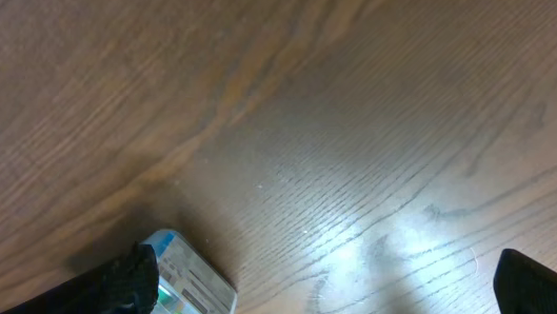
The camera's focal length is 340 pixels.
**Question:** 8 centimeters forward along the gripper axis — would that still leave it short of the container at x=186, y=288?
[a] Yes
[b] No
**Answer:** a

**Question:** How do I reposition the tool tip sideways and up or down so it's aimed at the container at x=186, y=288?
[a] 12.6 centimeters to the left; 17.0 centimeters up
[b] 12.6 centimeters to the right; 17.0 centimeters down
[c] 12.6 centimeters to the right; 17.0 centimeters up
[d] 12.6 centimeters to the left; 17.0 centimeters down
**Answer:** d

